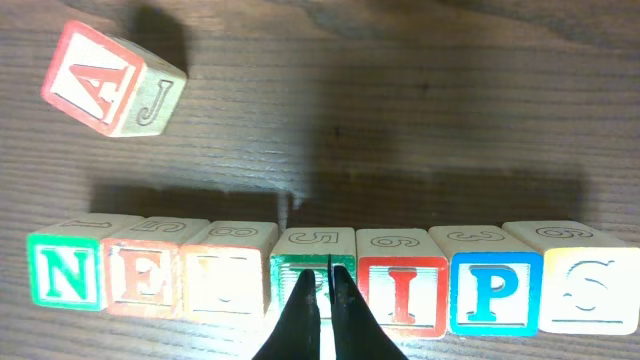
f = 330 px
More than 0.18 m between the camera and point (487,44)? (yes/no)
no
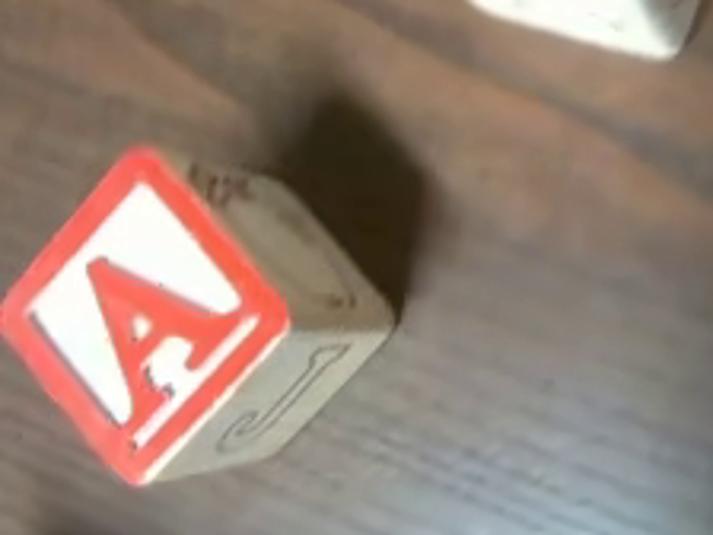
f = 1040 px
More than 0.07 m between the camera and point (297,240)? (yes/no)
yes
